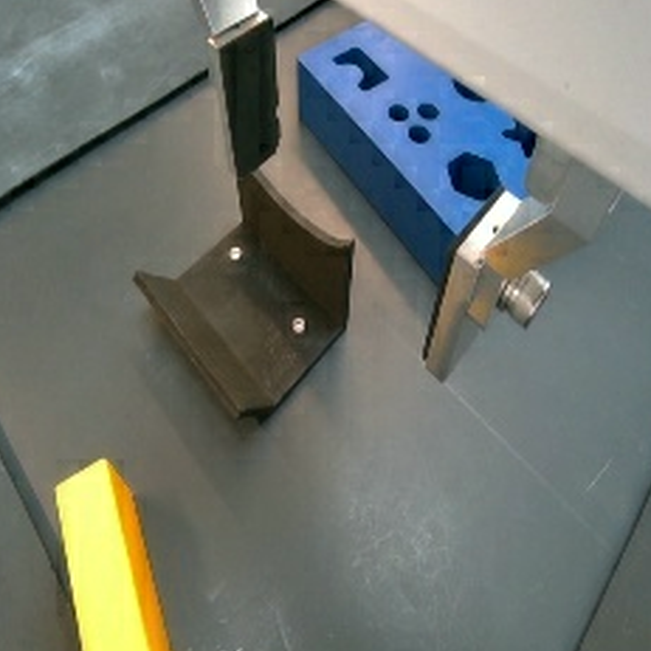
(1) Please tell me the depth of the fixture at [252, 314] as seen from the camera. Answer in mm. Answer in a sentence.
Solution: The fixture at [252, 314] lies at roughly 341 millimeters from the camera.
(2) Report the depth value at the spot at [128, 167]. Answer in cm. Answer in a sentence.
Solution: The z-distance from the camera to the spot at [128, 167] is 42.0 centimeters.
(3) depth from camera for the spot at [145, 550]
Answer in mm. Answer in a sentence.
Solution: Seen from the camera, the spot at [145, 550] lies at a depth of 267 millimeters.
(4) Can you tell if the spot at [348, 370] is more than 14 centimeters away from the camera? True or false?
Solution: true
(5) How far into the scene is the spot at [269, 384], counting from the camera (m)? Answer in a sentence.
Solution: In camera coordinates, the spot at [269, 384] has a depth of 0.315 meters.
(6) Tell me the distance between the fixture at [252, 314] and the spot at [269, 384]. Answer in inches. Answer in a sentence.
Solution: A straight line from the fixture at [252, 314] to the spot at [269, 384] would be 1.9 inches long.
